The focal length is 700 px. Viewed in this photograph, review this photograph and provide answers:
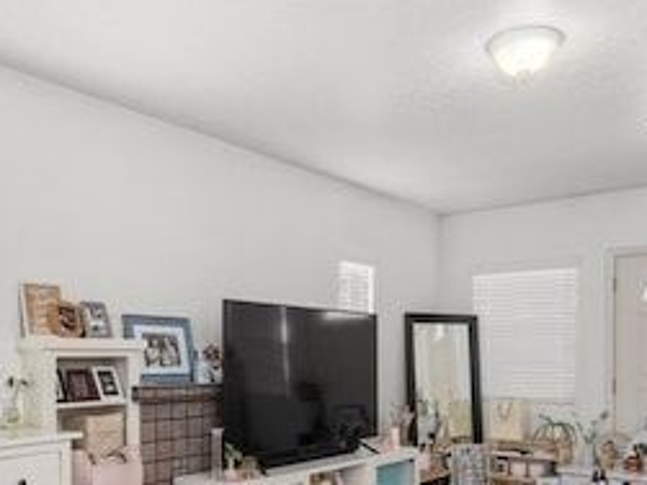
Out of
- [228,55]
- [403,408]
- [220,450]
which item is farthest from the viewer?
[403,408]

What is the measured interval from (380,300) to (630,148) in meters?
2.13

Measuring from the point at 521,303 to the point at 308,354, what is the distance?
2627 mm

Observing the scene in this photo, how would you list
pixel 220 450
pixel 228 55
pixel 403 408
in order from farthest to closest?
pixel 403 408
pixel 220 450
pixel 228 55

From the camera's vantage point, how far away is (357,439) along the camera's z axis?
450 cm

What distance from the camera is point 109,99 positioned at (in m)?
3.69

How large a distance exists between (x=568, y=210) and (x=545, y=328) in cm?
101

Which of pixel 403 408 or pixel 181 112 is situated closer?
pixel 181 112

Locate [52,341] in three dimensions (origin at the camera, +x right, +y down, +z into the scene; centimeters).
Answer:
(-119, 45, 300)

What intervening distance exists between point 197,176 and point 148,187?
38cm

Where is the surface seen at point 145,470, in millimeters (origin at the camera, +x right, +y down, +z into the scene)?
(-931, 1201, 3491)

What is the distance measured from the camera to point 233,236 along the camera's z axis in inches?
173

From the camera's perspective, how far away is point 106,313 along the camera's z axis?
3.54 m

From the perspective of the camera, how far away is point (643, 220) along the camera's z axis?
560cm

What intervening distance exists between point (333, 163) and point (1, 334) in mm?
2546

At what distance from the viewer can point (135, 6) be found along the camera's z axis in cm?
272

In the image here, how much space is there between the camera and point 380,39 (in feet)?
9.92

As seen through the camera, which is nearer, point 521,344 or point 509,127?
point 509,127

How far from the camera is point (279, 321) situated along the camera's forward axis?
404cm

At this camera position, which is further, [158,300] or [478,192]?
[478,192]

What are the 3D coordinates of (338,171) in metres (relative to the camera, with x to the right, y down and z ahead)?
(0.10, -0.47, 5.12)

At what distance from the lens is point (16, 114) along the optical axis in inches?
131

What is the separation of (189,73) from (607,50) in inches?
72.1
